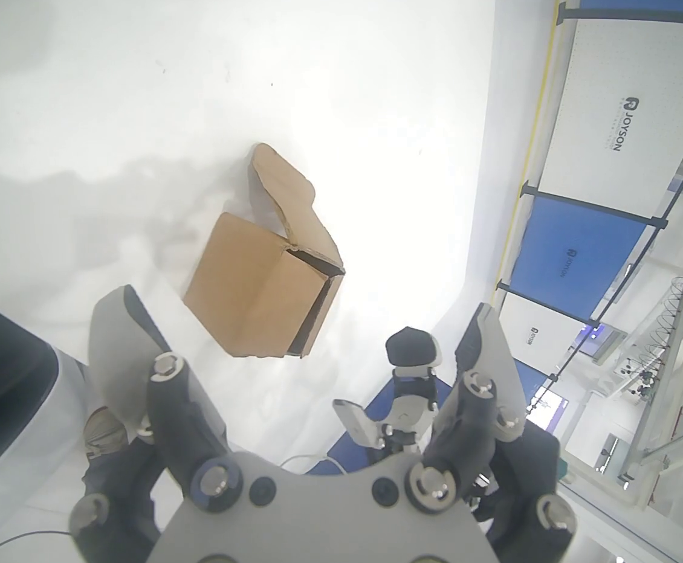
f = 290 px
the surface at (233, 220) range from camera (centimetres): 22
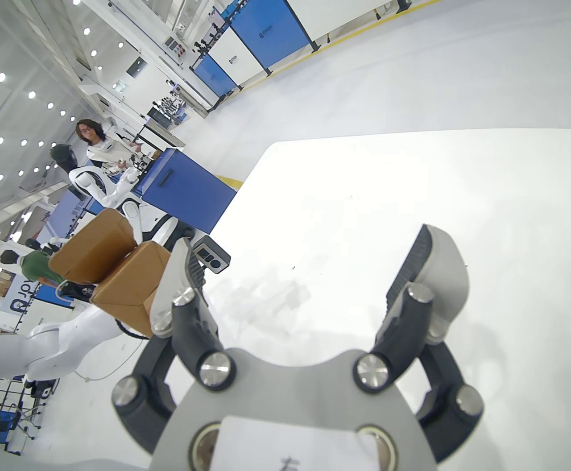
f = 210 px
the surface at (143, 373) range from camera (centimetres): 7
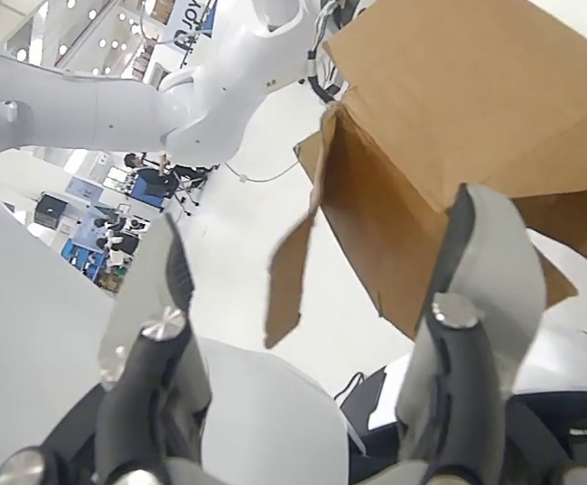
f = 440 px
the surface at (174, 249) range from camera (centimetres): 11
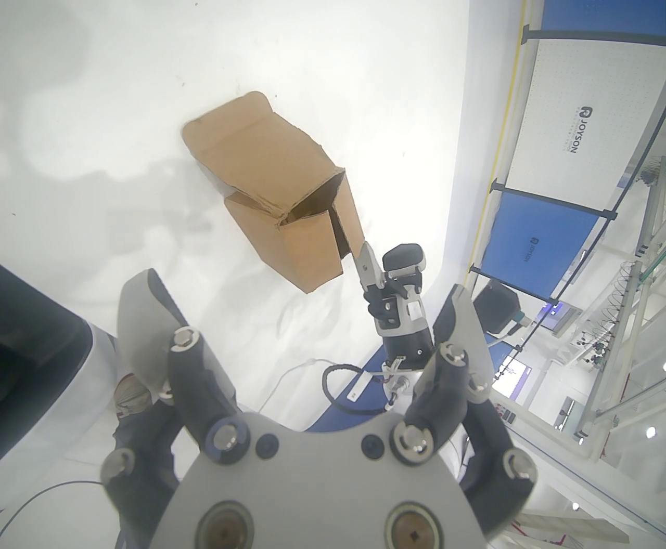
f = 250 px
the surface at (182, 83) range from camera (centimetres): 16
